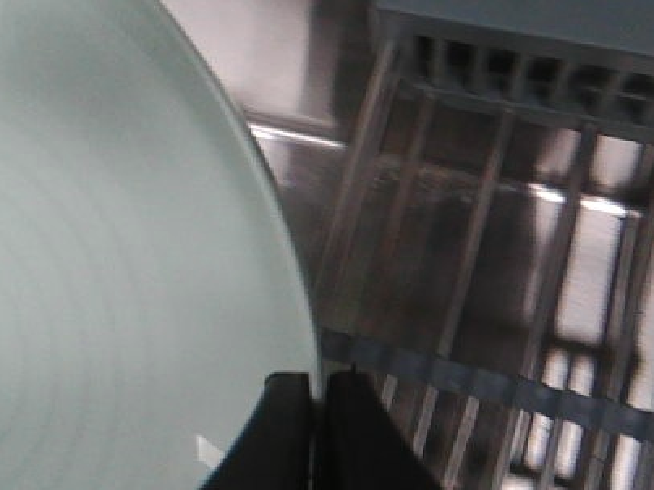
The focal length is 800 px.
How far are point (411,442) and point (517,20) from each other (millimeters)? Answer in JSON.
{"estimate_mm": 177}
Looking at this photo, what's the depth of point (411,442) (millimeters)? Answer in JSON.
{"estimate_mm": 343}
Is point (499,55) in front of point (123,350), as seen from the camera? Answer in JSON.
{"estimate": false}
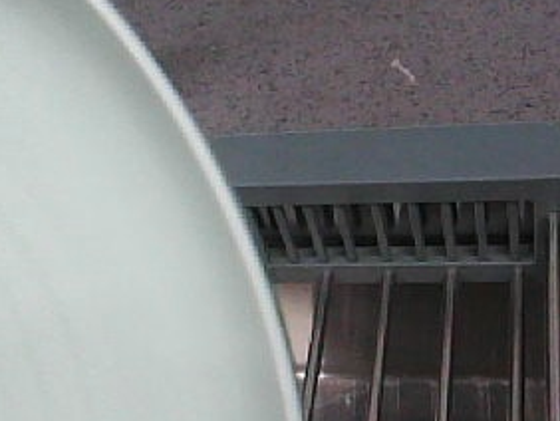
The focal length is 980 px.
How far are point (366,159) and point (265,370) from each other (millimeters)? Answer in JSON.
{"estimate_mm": 361}
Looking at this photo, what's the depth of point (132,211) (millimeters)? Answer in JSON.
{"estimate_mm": 148}
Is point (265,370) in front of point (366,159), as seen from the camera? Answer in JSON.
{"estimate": true}
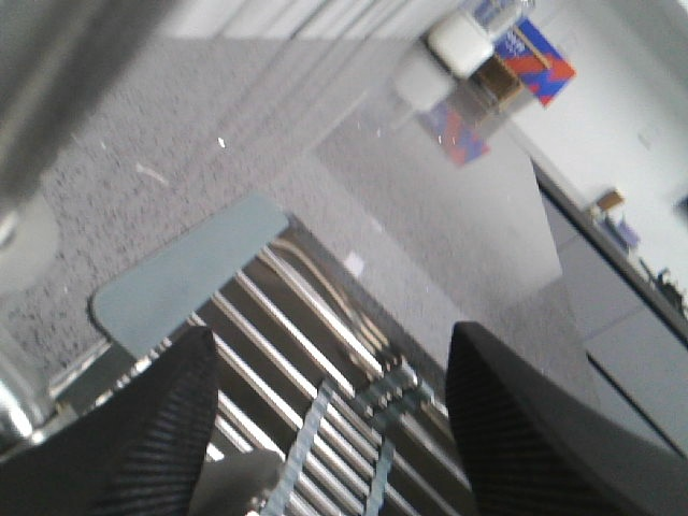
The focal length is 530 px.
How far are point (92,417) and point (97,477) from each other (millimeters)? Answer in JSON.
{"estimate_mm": 18}
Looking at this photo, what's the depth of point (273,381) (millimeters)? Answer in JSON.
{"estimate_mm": 380}
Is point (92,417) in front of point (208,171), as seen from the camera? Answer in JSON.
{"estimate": true}
